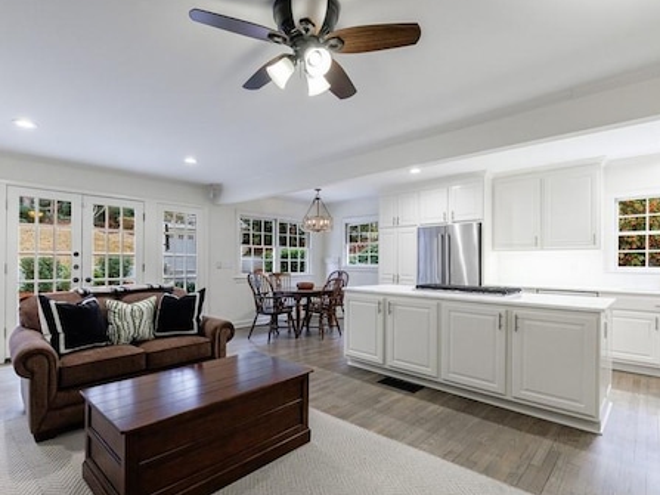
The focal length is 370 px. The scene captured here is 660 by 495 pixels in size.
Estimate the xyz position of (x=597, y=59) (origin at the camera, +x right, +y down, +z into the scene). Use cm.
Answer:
(157, -111, 240)

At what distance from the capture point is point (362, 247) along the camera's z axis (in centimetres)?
744

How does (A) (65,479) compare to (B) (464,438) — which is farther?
(B) (464,438)

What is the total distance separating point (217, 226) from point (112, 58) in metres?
4.05

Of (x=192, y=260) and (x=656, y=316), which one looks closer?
(x=656, y=316)

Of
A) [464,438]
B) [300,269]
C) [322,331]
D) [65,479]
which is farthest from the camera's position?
[300,269]

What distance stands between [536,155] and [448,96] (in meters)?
2.01

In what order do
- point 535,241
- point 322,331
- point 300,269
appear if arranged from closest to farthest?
1. point 535,241
2. point 322,331
3. point 300,269

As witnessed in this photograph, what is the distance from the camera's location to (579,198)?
4.57 metres

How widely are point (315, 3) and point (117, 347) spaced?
2.76m

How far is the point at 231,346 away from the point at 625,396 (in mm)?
4177

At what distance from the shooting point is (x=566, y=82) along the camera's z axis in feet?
8.76

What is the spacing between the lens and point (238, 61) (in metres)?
2.25

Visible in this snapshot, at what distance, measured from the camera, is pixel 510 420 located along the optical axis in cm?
286

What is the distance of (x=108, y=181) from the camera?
4.70 metres

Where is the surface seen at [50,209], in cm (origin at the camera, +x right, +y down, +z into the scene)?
(-344, -47, 422)

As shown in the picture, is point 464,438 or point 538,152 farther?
point 538,152

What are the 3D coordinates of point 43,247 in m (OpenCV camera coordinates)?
(-3.48, 0.00, 4.14)

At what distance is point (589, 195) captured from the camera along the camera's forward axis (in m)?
4.51

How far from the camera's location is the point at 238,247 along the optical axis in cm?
640

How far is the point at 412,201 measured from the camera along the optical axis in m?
5.69

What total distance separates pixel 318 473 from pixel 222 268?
4.56m

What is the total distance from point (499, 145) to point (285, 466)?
290cm
